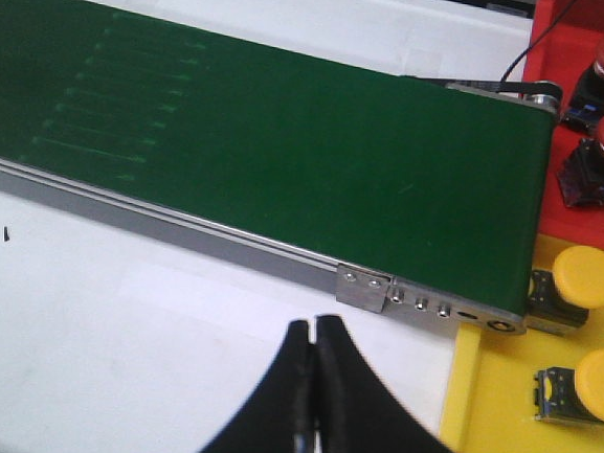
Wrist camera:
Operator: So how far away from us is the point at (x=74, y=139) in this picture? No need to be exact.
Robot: 0.35 meters
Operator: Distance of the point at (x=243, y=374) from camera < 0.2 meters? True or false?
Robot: false
